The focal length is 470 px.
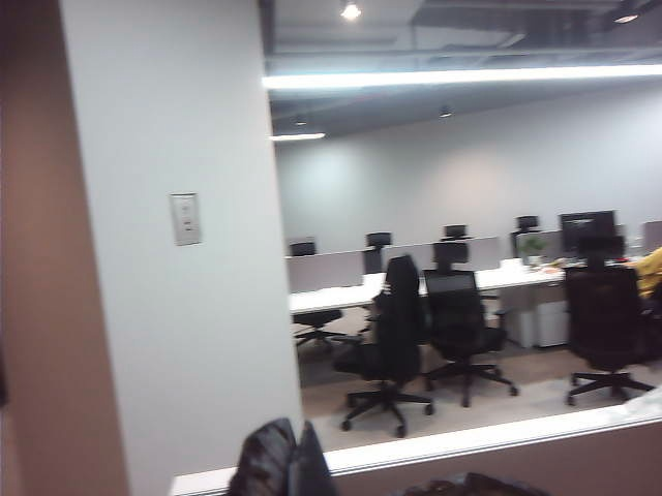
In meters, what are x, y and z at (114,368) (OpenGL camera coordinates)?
(-0.854, -0.451, -1.788)

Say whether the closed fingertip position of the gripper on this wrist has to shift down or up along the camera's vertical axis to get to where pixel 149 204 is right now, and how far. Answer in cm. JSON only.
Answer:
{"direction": "up", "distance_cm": 22.3}

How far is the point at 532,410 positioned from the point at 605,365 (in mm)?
574

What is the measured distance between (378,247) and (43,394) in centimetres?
394.7

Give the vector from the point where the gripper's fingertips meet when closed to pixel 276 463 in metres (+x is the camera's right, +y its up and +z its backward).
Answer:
(-0.002, 0.001, 0.013)

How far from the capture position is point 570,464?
2.558ft

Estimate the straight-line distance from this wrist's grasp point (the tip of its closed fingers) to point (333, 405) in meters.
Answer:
3.666

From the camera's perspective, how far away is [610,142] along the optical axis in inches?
223.67

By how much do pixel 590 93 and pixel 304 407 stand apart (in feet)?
16.389

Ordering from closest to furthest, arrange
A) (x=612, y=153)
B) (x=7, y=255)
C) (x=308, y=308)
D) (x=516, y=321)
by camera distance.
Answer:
1. (x=7, y=255)
2. (x=308, y=308)
3. (x=516, y=321)
4. (x=612, y=153)

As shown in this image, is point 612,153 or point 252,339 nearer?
point 252,339

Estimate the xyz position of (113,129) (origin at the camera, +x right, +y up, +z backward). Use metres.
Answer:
(-0.875, 0.463, -1.824)

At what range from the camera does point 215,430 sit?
2.139 metres

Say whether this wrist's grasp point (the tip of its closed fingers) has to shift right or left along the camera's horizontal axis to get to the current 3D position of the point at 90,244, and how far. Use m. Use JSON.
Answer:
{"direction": "left", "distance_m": 0.917}

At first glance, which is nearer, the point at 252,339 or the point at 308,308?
the point at 252,339

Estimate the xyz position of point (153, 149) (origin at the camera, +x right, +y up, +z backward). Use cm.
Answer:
(-76.9, 41.4, -194.6)

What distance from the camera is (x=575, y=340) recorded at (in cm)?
335.7

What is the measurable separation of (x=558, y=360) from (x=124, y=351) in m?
3.695

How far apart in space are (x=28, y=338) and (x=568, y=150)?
5.886 meters

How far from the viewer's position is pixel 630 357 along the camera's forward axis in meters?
3.077

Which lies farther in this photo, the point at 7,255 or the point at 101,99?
the point at 7,255

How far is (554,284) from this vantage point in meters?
4.411

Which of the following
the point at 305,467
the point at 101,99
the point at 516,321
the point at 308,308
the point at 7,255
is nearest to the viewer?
the point at 305,467

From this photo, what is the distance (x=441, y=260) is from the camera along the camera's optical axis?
11.823 ft

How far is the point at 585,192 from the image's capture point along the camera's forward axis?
585.1 cm

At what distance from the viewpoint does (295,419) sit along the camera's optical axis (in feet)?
8.277

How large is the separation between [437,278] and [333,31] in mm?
2313
